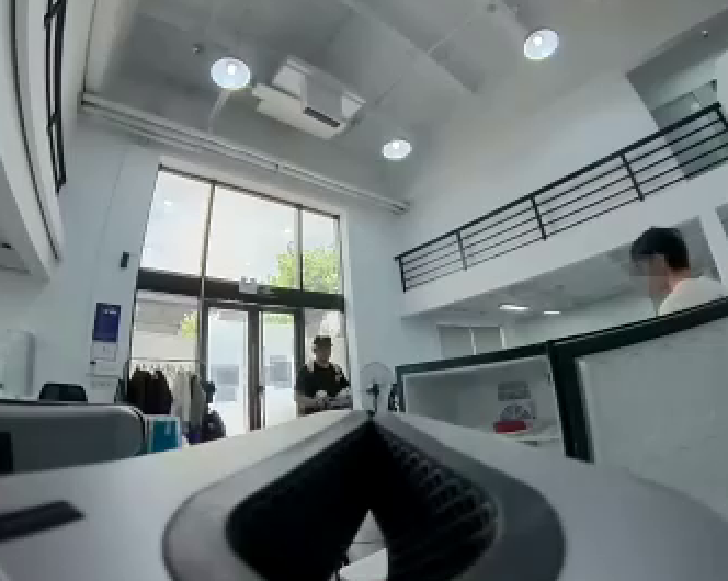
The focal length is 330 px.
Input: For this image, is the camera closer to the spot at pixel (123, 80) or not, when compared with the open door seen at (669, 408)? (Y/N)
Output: N.
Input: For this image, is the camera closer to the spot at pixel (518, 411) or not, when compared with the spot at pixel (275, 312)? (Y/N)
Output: Y.
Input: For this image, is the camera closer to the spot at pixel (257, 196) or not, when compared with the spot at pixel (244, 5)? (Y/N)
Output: N.
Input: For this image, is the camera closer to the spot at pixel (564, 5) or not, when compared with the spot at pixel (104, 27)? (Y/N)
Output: N.
